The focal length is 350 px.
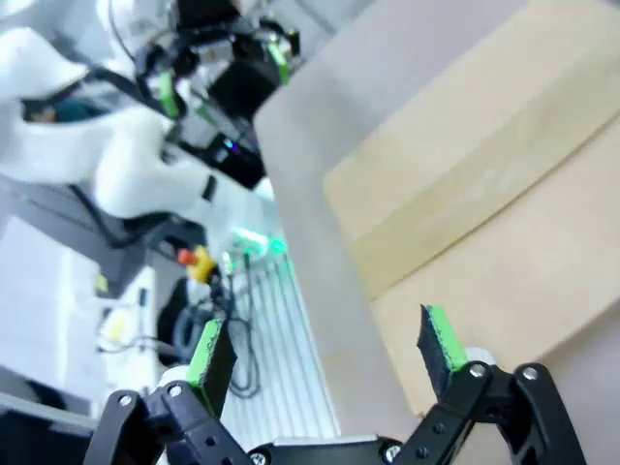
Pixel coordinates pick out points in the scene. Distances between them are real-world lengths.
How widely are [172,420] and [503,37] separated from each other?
0.368 metres

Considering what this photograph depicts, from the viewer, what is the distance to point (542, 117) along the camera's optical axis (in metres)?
0.210

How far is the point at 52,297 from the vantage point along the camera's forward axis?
812 mm

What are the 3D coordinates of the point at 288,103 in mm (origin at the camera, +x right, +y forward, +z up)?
(-45, 693, 282)

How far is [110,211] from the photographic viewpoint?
21.34 inches

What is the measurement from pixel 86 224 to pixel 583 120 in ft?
11.682

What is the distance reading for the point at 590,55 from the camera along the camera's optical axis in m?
0.189

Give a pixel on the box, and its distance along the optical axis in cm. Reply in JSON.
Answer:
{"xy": [484, 194], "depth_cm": 22.5}

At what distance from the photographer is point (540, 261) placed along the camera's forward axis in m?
0.184

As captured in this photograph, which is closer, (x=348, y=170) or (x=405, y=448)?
(x=405, y=448)

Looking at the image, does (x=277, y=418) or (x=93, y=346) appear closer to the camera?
(x=277, y=418)

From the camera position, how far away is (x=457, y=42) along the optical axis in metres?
0.436

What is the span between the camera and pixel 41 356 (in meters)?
0.703

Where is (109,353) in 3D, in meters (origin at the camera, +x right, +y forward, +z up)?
(-0.583, 0.880, -0.329)

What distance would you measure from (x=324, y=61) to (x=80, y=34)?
3918 millimetres

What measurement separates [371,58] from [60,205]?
3246 mm

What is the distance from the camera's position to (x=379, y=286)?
259 millimetres

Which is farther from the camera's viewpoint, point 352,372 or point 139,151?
point 139,151
